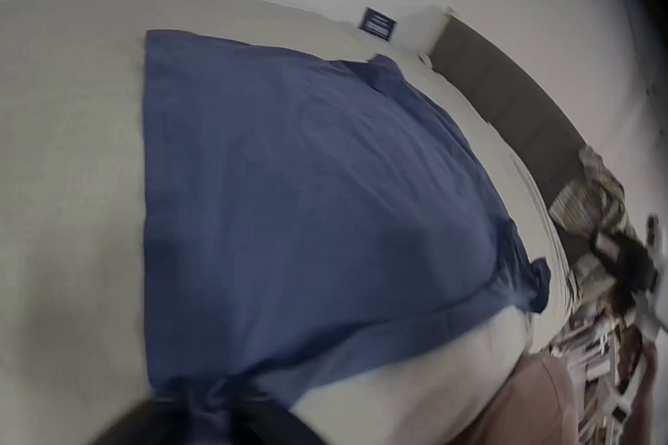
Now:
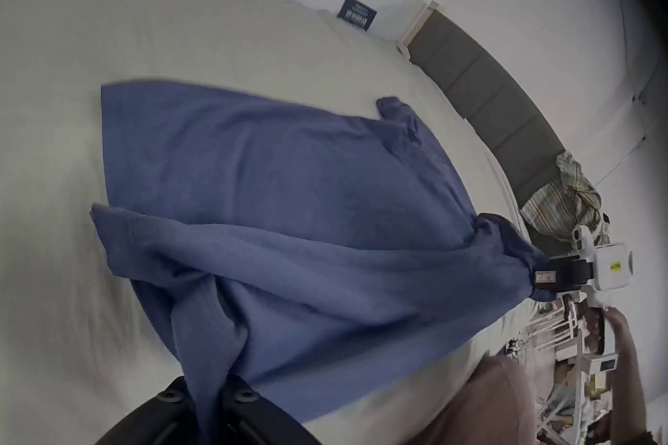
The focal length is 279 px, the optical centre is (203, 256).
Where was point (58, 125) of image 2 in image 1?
[108, 107]
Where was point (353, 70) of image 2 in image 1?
hidden
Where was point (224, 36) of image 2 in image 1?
[257, 43]
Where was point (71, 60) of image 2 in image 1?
[117, 57]
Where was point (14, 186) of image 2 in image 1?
[65, 154]
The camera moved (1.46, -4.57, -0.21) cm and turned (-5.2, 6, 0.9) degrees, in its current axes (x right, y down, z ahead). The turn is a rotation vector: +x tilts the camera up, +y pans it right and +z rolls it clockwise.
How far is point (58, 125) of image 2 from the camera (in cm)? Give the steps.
In image 1: (108, 107)
Lens distortion: too large to triangulate
Estimated depth ~ 21.9 cm
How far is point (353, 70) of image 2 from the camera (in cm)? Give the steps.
In image 1: hidden, so can't triangulate
Estimated depth ~ 45.3 cm
